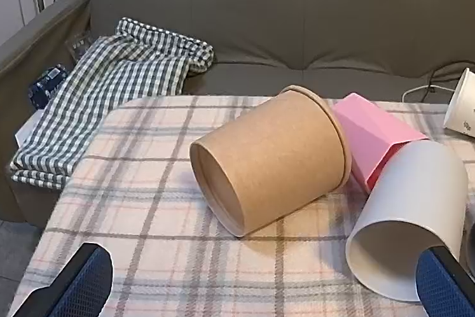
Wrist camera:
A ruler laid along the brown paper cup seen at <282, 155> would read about 10.7 cm.
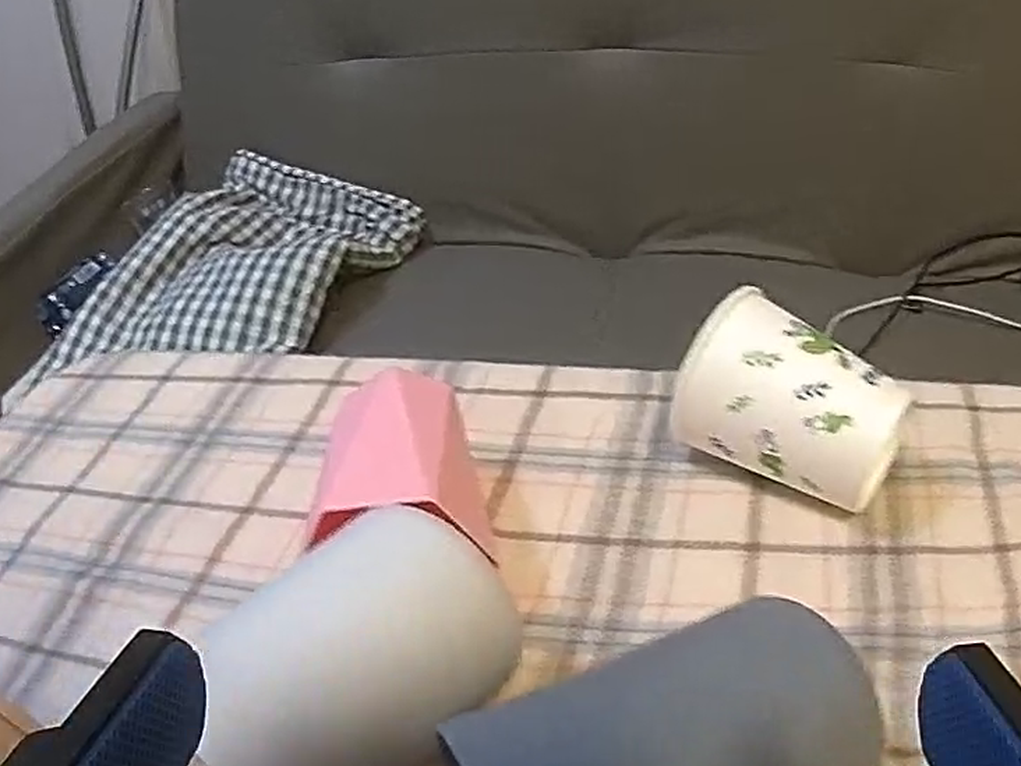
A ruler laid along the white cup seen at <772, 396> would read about 8.7 cm.
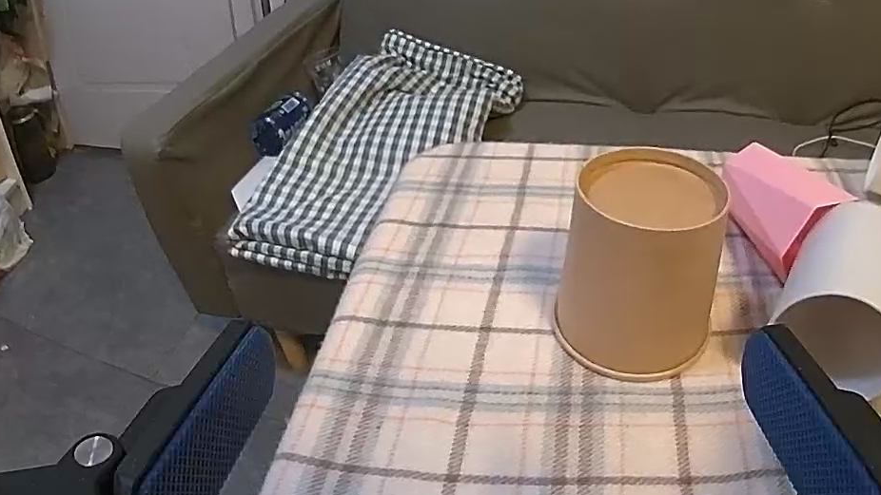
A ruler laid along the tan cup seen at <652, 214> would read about 11.7 cm.
